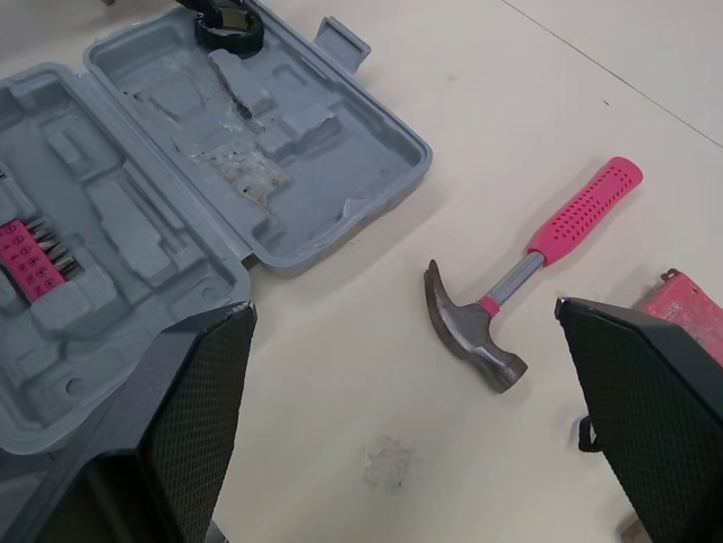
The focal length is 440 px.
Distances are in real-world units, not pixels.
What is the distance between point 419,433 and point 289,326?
0.082 meters

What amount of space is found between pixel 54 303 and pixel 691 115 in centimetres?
42.1

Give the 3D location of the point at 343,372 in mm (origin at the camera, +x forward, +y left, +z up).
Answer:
(219, 10, -49)

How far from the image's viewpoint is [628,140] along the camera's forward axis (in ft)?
1.006

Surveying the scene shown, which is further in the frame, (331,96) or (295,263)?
(331,96)

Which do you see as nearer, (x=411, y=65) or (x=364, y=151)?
(x=364, y=151)

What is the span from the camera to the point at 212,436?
7.6cm

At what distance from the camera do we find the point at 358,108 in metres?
0.278

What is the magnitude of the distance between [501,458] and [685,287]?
13.8 centimetres

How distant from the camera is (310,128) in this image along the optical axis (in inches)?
10.45

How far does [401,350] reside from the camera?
22.6 cm

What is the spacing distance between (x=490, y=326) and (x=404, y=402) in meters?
0.062

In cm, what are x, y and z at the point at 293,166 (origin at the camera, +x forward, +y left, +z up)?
(26.2, 4.2, 6.2)

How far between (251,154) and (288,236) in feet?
0.211

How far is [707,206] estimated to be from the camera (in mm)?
286

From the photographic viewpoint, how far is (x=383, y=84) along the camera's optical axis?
31.1cm

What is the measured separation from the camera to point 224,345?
84 millimetres

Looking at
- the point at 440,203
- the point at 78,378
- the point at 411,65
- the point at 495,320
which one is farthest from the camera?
the point at 411,65

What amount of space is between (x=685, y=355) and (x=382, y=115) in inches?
9.15

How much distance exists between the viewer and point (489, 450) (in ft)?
0.683

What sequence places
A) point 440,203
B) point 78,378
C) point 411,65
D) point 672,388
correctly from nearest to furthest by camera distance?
point 672,388 < point 78,378 < point 440,203 < point 411,65

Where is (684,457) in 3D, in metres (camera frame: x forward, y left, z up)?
(0.063, -0.046, -0.026)
